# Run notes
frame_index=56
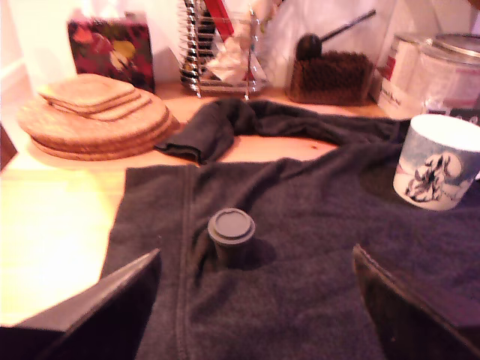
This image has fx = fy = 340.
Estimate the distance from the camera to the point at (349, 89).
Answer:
Depth: 61.4 centimetres.
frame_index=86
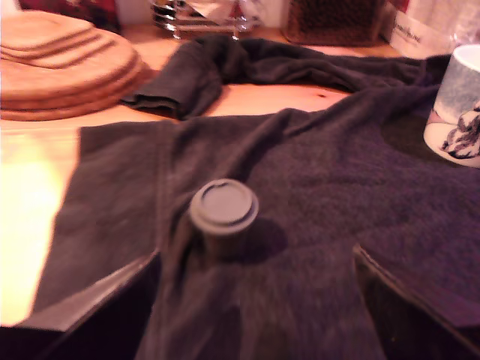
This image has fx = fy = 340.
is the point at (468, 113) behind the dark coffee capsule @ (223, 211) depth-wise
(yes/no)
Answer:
yes
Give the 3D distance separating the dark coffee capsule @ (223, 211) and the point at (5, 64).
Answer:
About 28.6 centimetres.
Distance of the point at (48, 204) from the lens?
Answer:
About 23.3 centimetres.
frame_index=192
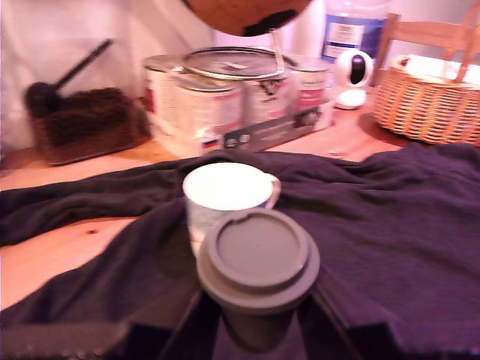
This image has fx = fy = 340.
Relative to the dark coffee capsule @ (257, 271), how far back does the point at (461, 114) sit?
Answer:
I'd say 47.3 centimetres.
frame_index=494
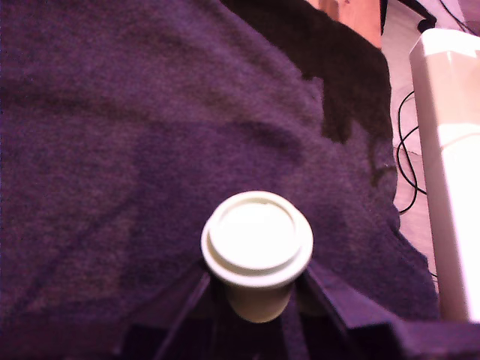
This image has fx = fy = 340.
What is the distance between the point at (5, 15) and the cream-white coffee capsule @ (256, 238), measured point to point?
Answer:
Just about 19.4 centimetres.
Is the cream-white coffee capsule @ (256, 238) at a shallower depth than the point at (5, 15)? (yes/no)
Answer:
yes
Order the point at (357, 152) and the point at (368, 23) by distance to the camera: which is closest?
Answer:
Should be the point at (357, 152).
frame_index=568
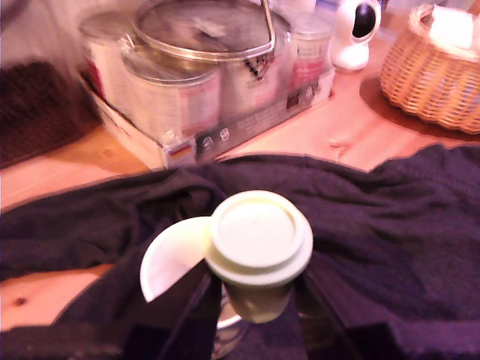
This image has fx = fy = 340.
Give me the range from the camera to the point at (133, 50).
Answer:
Its depth is about 34.3 centimetres.
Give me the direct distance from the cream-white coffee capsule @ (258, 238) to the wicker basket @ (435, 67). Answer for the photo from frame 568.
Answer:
They're about 47.6 centimetres apart.
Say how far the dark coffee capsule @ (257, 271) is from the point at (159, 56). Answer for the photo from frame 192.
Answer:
Straight line: 56.0 centimetres.
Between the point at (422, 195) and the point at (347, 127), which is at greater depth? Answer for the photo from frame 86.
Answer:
The more distant is the point at (347, 127).
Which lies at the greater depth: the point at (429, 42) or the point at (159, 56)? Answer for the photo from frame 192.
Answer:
the point at (429, 42)
